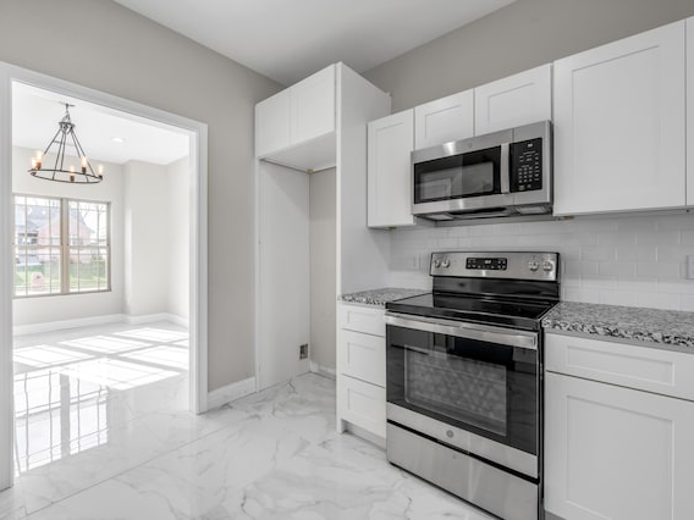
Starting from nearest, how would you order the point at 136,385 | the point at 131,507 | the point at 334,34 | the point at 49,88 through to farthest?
1. the point at 131,507
2. the point at 49,88
3. the point at 334,34
4. the point at 136,385

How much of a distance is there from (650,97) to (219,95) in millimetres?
2798

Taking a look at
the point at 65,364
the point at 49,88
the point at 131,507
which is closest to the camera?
the point at 131,507

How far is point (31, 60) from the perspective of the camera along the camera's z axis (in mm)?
1943

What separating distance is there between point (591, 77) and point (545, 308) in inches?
44.8

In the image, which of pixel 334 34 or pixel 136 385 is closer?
pixel 334 34

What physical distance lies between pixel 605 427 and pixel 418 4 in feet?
8.40

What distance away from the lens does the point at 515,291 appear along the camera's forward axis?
2044 millimetres

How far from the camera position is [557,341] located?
4.74 feet

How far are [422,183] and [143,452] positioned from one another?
2.41 meters

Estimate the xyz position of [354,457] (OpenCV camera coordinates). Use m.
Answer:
(0.05, 1.19, 2.08)

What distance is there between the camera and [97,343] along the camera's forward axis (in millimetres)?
4816

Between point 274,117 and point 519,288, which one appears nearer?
point 519,288

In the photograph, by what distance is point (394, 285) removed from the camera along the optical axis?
276cm

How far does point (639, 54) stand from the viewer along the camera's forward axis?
1.49 m

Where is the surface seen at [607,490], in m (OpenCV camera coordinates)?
(1.03, 0.91, 1.33)

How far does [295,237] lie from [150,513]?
2292 mm

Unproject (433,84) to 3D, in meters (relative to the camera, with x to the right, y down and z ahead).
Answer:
(0.65, -1.33, 2.58)

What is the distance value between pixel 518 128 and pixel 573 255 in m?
0.79

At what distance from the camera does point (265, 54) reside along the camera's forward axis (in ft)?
9.24

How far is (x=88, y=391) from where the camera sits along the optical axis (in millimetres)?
3124

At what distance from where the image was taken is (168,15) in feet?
7.77

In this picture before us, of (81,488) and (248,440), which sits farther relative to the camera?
(248,440)
